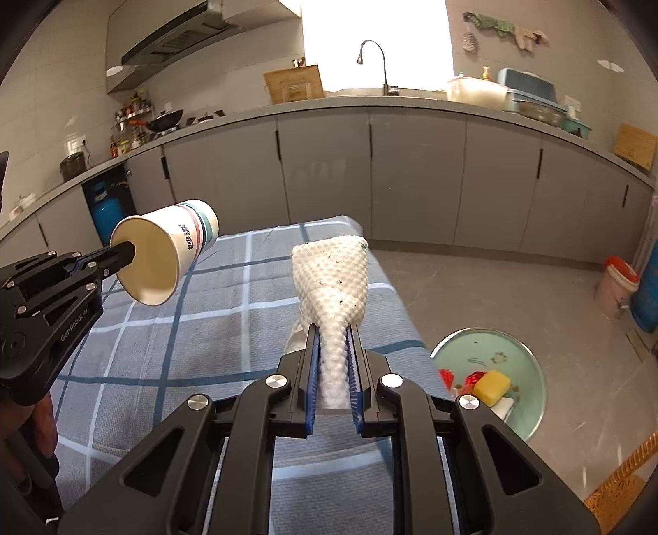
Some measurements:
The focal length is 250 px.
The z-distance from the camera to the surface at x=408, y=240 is 123.5 centimeters.
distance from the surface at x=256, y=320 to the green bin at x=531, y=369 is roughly 43.7 centimeters
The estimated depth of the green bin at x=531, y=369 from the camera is 29.9 centimeters.
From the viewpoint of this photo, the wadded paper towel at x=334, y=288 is 13.1 centimeters away.
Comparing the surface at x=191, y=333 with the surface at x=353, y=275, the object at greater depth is the surface at x=191, y=333.
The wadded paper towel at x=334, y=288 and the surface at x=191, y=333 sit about 24.4 centimeters from each other.
